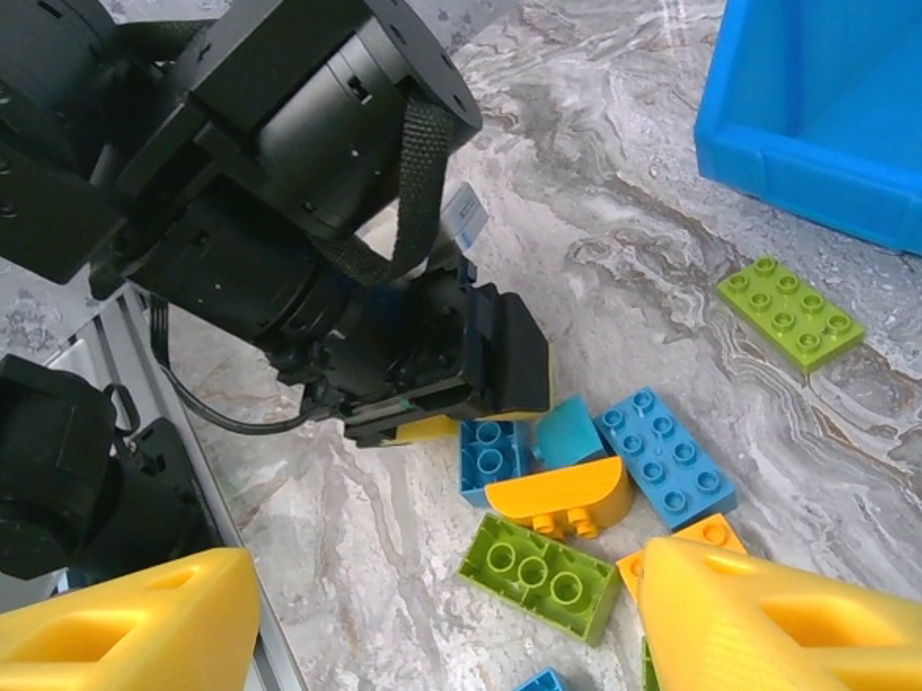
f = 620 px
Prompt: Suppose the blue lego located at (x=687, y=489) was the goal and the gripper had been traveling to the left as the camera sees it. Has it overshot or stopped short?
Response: overshot

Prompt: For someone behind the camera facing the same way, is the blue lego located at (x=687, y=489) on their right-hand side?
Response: yes

